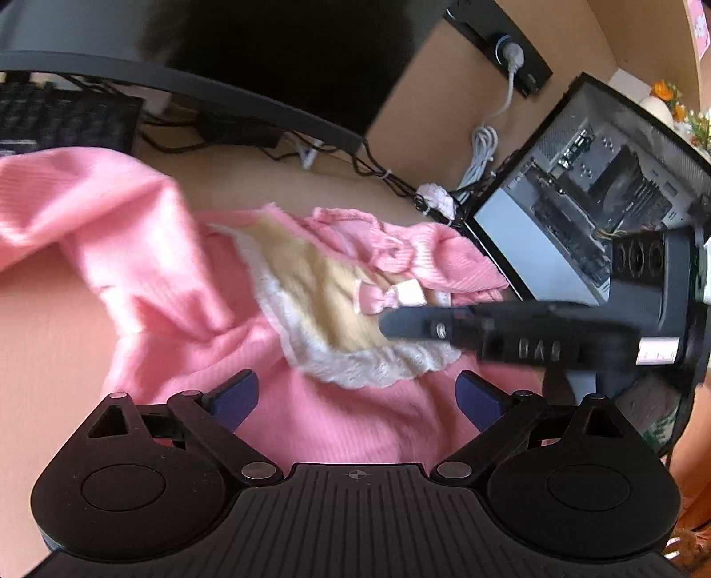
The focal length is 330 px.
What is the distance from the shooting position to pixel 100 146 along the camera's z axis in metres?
0.167

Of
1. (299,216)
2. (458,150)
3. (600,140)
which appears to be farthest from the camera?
(458,150)

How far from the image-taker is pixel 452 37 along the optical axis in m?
0.383

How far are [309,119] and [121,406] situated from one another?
0.237 meters

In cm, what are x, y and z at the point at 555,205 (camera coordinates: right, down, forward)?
(32.0, -13.7, 46.0)

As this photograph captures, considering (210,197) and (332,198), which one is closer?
(210,197)

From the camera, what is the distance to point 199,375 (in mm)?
159

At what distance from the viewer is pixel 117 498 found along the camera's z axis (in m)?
0.040

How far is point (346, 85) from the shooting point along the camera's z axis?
0.230 meters

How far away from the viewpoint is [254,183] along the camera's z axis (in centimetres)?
32.0

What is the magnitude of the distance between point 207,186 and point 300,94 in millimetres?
122

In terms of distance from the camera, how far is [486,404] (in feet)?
0.343

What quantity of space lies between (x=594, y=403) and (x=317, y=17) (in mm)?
276

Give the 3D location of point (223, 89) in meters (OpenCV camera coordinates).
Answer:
(-0.097, -0.144, 0.193)

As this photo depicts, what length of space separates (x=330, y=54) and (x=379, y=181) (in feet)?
1.075

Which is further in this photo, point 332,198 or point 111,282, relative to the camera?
point 332,198

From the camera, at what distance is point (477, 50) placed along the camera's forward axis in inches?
16.16

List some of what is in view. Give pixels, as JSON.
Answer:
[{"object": "desk", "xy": [40, 337]}, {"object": "bib", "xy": [320, 293]}]
